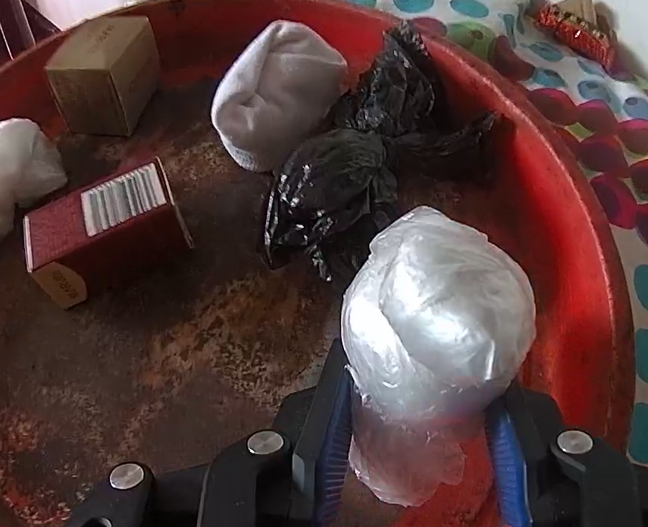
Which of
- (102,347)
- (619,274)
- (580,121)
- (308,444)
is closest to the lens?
(308,444)

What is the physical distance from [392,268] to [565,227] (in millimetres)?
94

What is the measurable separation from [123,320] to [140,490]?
113 millimetres

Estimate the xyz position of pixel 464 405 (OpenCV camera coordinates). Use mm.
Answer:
(29, 30, 93)

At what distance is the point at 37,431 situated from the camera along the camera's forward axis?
0.480 ft

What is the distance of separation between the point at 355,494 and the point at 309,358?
0.05 metres

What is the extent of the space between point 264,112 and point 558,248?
12.6cm

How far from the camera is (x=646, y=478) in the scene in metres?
0.06

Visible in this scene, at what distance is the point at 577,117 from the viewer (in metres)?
0.23

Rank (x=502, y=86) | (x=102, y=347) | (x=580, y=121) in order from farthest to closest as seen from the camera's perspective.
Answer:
(x=580, y=121), (x=502, y=86), (x=102, y=347)

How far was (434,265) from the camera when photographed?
0.330ft

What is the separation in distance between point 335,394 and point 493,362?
0.03m

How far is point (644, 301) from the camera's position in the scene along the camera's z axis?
0.17 meters

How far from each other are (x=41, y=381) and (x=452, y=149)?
0.628 ft

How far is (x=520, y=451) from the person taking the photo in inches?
2.88

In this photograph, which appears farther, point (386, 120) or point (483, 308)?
point (386, 120)

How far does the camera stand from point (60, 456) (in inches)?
5.61

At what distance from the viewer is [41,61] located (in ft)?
0.70

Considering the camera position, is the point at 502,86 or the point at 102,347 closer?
the point at 102,347

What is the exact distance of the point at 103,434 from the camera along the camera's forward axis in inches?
5.82

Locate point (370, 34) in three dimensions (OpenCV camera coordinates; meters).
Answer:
(0.020, -0.118, 0.221)

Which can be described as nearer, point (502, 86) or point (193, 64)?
point (502, 86)

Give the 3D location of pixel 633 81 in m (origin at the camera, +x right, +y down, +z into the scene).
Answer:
(0.215, -0.130, 0.259)
